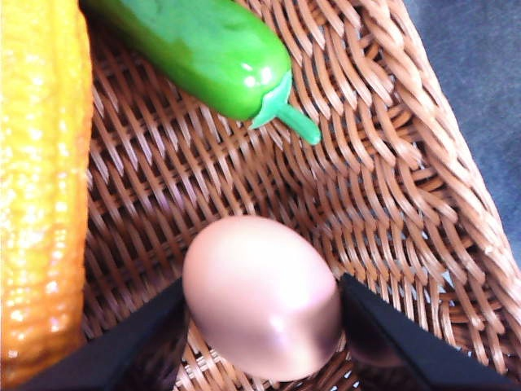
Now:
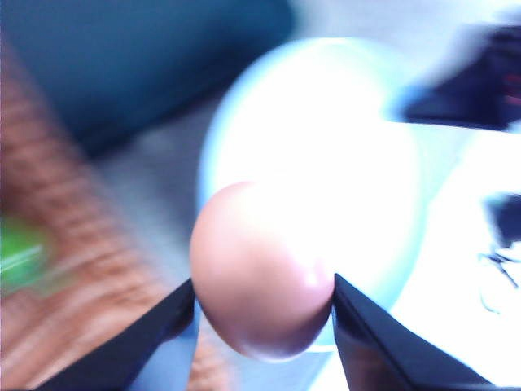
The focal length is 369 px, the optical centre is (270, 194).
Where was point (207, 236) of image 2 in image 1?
moved
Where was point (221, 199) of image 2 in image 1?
moved
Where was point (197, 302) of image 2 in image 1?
on the gripper
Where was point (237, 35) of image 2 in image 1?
out of view
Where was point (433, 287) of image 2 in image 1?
out of view
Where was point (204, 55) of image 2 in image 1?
out of view
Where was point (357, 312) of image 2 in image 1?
on the gripper
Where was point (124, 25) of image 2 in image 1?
out of view
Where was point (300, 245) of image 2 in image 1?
moved
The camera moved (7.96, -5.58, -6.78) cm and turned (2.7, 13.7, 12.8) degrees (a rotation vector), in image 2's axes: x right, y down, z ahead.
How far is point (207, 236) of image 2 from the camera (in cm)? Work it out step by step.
Match in image 1: it moved, so can't triangulate
Depth ≈ 10.1 cm
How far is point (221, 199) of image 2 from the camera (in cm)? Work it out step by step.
Match in image 1: it moved, so can't triangulate
Depth ≈ 10.7 cm
